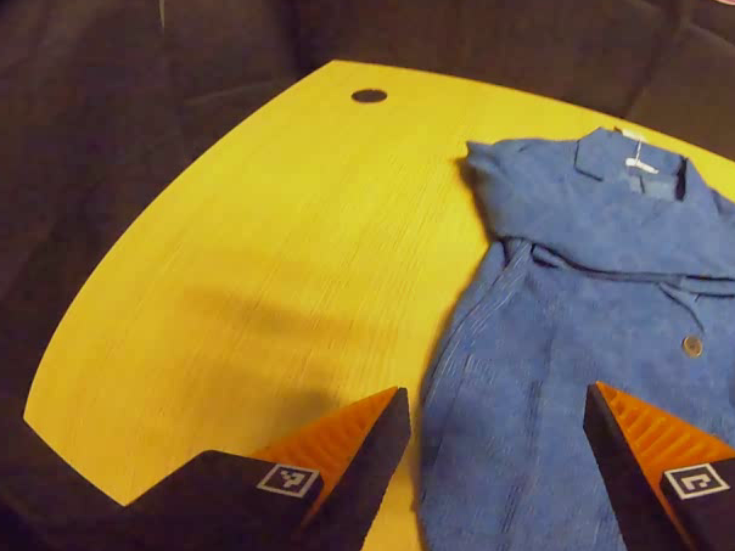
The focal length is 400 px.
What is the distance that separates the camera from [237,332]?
11.17 inches

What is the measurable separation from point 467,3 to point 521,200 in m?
0.43

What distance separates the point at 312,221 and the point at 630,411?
0.31m

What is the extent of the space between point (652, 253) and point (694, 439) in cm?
26.7

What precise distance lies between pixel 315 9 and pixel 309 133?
1.160 feet

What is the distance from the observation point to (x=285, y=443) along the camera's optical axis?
4.38 inches

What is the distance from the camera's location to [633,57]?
40.5 centimetres

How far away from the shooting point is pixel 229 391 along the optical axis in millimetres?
253

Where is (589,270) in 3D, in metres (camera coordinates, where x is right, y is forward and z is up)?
(0.178, 0.277, 0.004)

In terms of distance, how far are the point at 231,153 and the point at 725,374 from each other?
57.8 cm

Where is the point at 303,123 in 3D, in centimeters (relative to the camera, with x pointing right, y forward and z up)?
(-10.0, 49.0, 22.6)

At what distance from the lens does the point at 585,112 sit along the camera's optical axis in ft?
1.69

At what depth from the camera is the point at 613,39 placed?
0.40 m

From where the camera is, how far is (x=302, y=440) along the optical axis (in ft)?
0.37

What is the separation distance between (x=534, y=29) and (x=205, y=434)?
689 mm

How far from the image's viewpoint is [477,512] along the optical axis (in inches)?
7.04

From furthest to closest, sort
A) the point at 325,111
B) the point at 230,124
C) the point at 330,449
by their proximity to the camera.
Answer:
1. the point at 230,124
2. the point at 325,111
3. the point at 330,449

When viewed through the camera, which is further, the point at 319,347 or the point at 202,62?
the point at 202,62

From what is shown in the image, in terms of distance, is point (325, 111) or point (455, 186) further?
point (325, 111)

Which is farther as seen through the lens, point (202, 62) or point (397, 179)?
point (202, 62)

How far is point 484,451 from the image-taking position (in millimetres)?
201

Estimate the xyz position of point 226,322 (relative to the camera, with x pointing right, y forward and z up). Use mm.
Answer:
(-112, 291, -41)

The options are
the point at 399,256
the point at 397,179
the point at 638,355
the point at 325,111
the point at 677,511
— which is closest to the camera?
the point at 677,511
